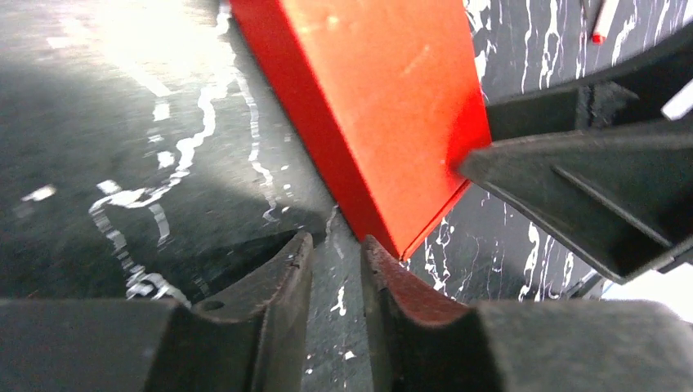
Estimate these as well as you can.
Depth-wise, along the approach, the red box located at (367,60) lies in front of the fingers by 29 millimetres.
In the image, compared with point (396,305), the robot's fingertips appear higher.
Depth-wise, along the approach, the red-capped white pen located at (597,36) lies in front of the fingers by 206 millimetres.
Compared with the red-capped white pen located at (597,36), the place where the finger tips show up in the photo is lower.
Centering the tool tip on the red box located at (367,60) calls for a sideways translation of 11 millimetres right.
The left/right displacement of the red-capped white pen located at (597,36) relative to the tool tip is 215 millimetres right.
